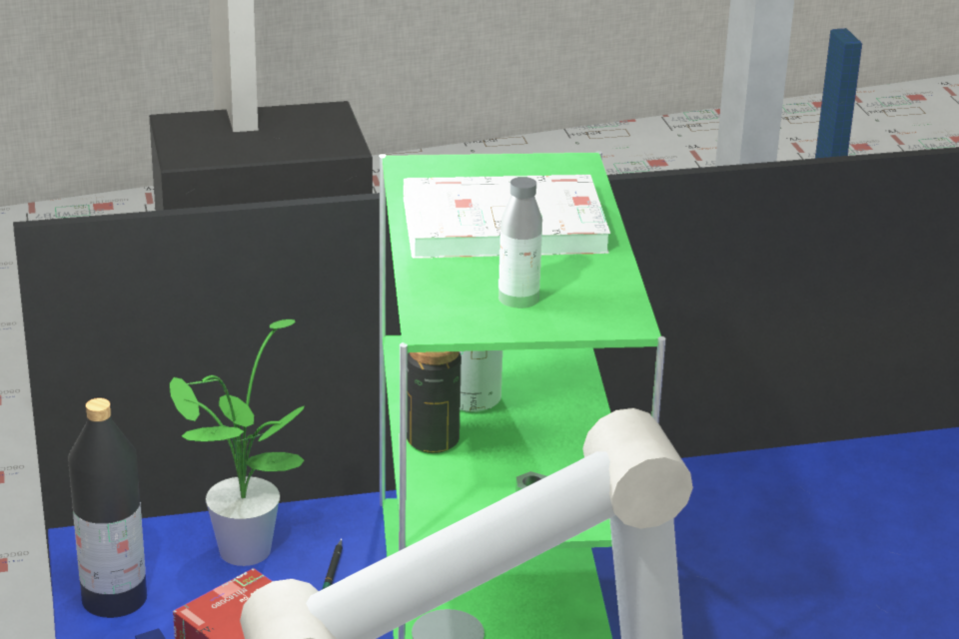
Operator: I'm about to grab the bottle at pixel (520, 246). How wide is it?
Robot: 0.05 m
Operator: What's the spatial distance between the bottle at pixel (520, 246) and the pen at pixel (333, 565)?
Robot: 0.72 m
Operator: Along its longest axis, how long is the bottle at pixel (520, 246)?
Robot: 0.15 m
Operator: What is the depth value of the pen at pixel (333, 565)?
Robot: 2.72 m
